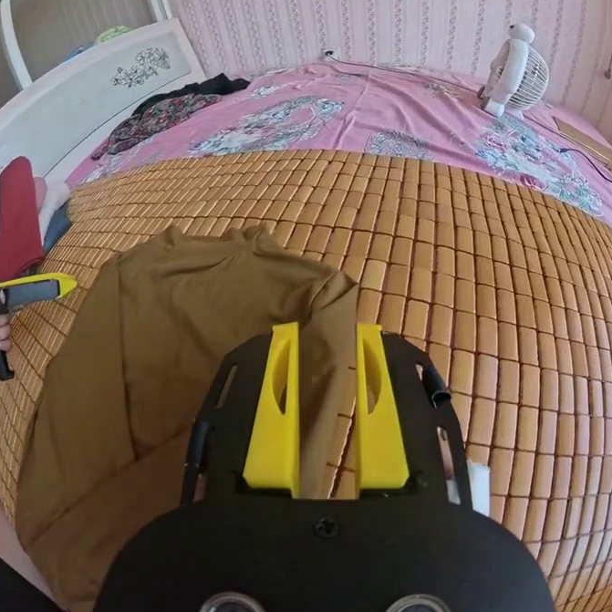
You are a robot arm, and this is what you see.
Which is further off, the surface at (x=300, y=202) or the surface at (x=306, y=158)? The surface at (x=306, y=158) is the farther one.
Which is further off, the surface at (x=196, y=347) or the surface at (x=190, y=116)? The surface at (x=190, y=116) is the farther one.
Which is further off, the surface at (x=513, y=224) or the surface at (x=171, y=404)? The surface at (x=513, y=224) is the farther one.
